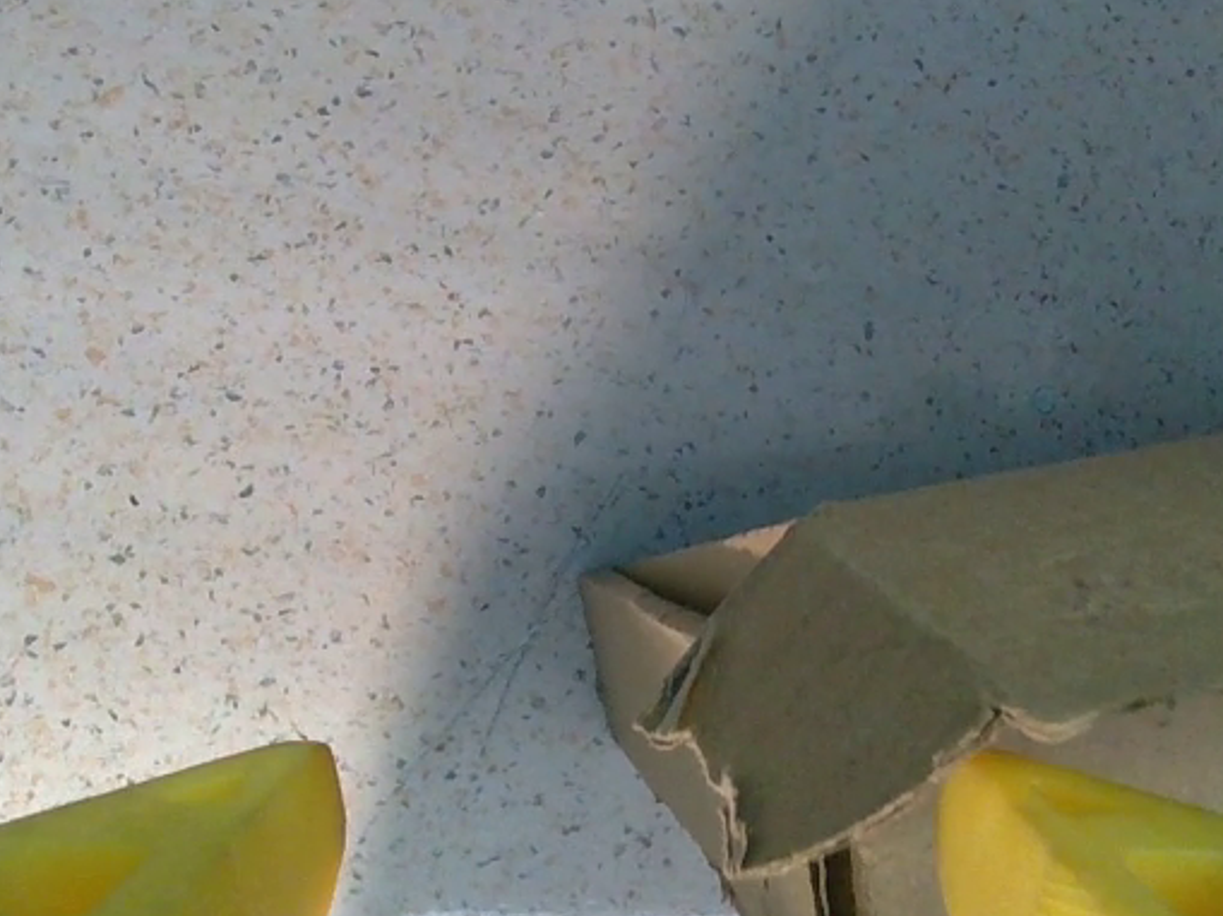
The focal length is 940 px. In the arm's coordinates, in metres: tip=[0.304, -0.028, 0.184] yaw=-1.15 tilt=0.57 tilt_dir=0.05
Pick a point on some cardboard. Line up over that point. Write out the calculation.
Cardboard: pixel (1161, 619)
Where the gripper would land: (502, 609)
Error right in the image ≈ 0.065 m
Error up in the image ≈ 0.016 m
Image right, in the arm's axes = (cos(yaw), sin(yaw)) = (cos(-1.15), sin(-1.15)) = (0.408, -0.913)
Image up, in the arm's axes = (-sin(yaw), cos(yaw)) = (0.913, 0.408)
Move = error right × image right + error up × image up = 0.065 × (0.408, -0.913) + 0.016 × (0.913, 0.408) = (0.041, -0.053) m
New position = tip + move = (0.304, -0.028) + (0.041, -0.053) = (0.345, -0.081) m
Length of the move = √(0.041² + (-0.053)²) = 0.067 m
Lined up already (within 0.02 m)? 0.067 ≥ 0.02, so no
